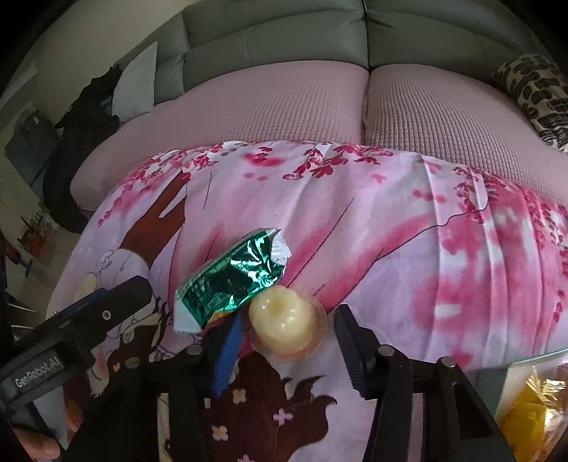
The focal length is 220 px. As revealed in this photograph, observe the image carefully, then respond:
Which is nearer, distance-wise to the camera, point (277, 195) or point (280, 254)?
point (280, 254)

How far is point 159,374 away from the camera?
6.3 cm

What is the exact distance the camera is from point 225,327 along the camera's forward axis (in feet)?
0.31

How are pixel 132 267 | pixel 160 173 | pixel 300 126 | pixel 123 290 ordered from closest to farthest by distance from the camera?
pixel 123 290, pixel 132 267, pixel 160 173, pixel 300 126

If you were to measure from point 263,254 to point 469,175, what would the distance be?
0.694ft

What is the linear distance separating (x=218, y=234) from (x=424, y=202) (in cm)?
16.5

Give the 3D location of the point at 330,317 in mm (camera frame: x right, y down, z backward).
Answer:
(25, 39, -122)

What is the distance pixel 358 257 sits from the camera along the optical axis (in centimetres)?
13.5

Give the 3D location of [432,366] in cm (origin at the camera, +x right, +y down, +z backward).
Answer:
(5.9, 4.7, -6.5)

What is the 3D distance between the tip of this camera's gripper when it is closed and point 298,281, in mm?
20

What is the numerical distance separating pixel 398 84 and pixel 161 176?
46.9cm

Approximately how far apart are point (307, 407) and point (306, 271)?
84 millimetres

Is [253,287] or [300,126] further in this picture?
[300,126]

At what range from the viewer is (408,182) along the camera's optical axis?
157 mm

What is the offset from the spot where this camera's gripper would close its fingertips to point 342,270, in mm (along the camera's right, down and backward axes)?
(33, -24, -4)

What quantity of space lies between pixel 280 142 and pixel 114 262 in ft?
0.75

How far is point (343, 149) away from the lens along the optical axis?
194mm

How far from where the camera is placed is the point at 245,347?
0.12 meters

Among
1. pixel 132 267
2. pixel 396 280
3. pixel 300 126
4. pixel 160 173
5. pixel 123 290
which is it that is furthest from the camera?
pixel 300 126

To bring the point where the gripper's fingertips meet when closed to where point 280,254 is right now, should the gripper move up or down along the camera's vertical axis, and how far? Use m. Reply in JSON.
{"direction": "up", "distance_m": 0.035}

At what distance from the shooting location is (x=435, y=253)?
0.12 m

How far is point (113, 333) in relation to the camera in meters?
0.14

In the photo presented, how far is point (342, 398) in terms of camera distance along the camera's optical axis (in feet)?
0.32

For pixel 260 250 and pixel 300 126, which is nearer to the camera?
pixel 260 250

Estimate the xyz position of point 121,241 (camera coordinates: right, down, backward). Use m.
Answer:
(-0.187, -0.011, -0.195)

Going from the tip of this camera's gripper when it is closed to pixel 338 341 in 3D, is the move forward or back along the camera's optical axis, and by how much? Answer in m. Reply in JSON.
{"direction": "back", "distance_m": 0.026}

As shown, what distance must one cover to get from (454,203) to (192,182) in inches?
10.04
